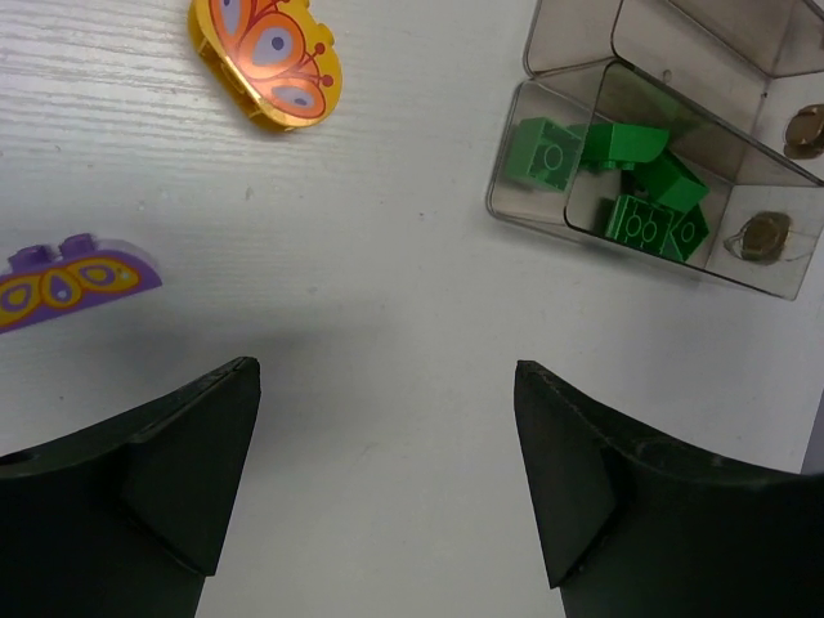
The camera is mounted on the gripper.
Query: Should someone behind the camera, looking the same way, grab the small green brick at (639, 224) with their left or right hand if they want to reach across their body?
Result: Left.
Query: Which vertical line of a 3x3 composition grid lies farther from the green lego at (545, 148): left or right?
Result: Left.
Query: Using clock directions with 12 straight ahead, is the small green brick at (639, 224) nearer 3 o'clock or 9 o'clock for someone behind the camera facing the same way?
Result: 3 o'clock.
